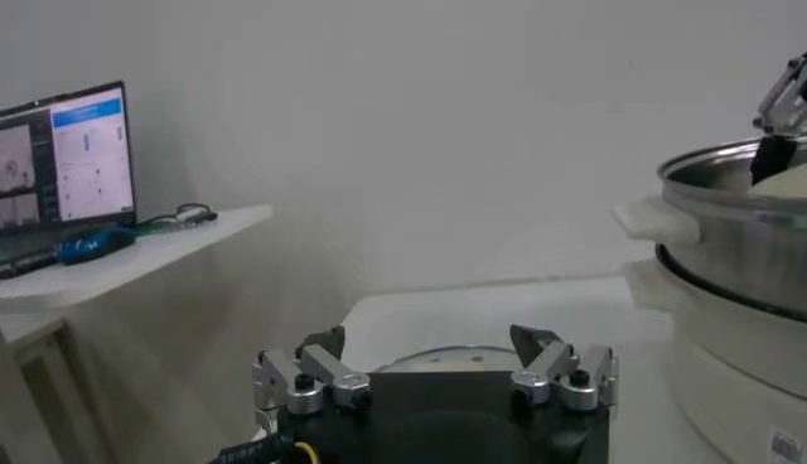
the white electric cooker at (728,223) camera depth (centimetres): 26
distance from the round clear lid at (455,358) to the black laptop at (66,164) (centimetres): 79
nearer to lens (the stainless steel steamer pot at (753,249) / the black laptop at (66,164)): stainless steel steamer pot
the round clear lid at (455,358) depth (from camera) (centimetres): 52
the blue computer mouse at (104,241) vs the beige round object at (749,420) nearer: beige round object
